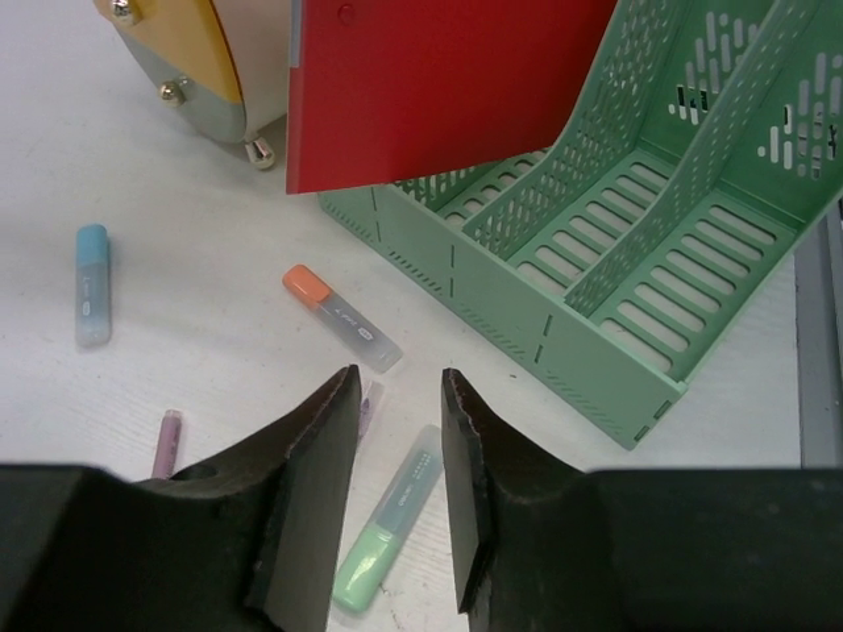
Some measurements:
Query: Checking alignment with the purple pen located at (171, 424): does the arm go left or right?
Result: left
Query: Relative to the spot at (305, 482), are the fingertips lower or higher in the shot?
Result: higher
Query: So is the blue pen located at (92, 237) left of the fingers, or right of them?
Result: left
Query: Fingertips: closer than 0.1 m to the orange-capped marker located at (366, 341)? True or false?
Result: false
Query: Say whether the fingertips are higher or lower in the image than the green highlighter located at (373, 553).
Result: higher
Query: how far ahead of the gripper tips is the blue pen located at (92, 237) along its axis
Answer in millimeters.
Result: about 247 mm
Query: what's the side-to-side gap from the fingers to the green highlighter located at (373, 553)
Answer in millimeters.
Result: left 22 mm
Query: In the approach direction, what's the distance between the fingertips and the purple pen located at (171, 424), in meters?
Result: about 0.087 m
